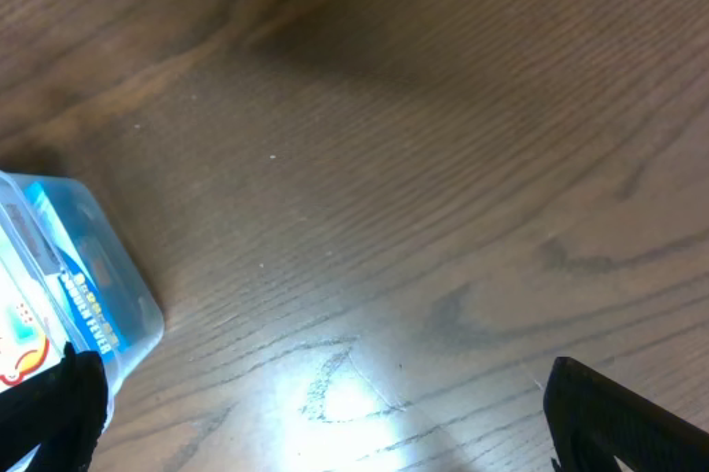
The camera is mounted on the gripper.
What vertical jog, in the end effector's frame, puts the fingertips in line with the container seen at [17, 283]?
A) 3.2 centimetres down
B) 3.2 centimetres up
A)
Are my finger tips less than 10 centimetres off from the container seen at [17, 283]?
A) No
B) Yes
A)
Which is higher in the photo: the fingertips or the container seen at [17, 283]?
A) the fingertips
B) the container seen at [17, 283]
B)
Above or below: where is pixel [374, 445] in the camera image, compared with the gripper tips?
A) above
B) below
B)
